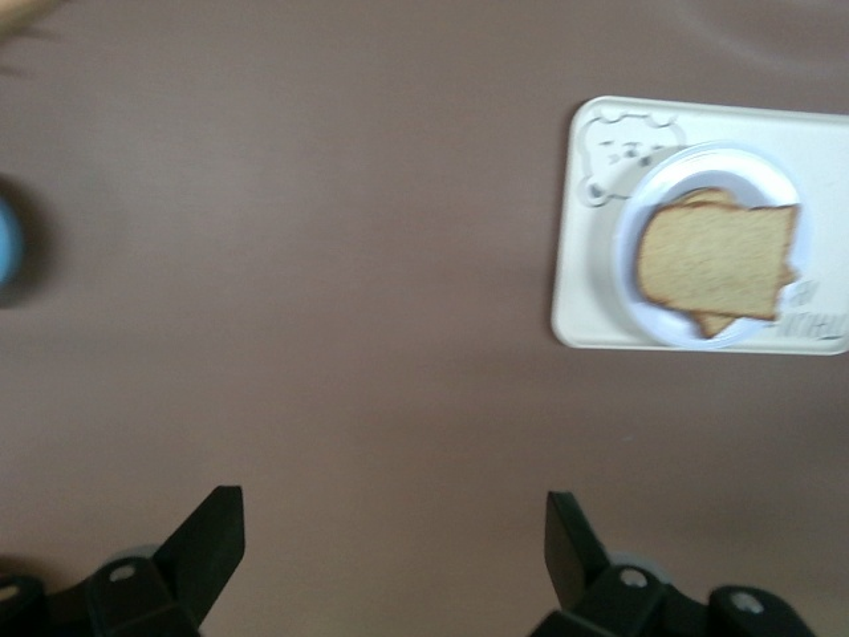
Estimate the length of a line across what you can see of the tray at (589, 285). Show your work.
Actual size ≈ 26.7 cm
Edge pixels: (699, 351), (707, 105)
Size in the image = √((707 - 699)² + (351 - 105)²) = 246 px
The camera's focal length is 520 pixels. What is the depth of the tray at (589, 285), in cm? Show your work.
Depth = focal length × actual size / size in the image = 520 × 26.7 / 246 = 56.4 cm
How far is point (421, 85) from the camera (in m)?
0.52
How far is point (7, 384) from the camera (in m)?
0.53
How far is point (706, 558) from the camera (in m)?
0.65
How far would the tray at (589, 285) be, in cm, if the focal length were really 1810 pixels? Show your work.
Depth = focal length × actual size / size in the image = 1810 × 26.7 / 246 = 196.5 cm
